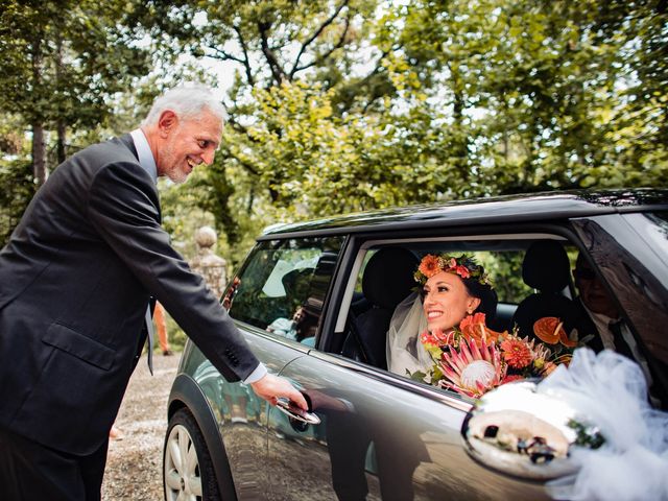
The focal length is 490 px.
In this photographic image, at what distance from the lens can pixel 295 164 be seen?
6883 mm

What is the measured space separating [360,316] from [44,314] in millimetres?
1350

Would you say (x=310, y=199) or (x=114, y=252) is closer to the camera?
(x=114, y=252)

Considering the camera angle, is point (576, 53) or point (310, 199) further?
point (310, 199)

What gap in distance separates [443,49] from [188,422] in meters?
4.60

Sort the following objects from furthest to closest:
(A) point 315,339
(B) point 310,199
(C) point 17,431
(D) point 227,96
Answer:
(D) point 227,96 > (B) point 310,199 > (A) point 315,339 > (C) point 17,431

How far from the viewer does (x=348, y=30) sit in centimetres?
1770

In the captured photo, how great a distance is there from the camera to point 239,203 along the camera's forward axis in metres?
22.2

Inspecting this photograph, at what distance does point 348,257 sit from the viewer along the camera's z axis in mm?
1944

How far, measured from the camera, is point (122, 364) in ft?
5.43

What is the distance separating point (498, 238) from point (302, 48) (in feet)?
58.7

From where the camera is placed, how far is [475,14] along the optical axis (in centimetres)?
507

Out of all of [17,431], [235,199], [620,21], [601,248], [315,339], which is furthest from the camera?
[235,199]

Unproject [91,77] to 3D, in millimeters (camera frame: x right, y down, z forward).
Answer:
(-5864, -4174, 11766)

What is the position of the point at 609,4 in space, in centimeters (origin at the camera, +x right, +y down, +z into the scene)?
(236, -211, 418)

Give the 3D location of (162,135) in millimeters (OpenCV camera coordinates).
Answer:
(-636, -427, 1804)

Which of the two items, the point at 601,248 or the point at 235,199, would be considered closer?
the point at 601,248

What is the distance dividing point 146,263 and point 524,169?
13.8 feet

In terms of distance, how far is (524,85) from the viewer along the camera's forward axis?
184 inches

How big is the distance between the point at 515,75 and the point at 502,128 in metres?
0.51

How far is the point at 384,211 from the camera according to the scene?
2037 mm

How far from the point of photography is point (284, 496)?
1743 millimetres

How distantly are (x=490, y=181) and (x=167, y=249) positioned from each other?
4098 mm
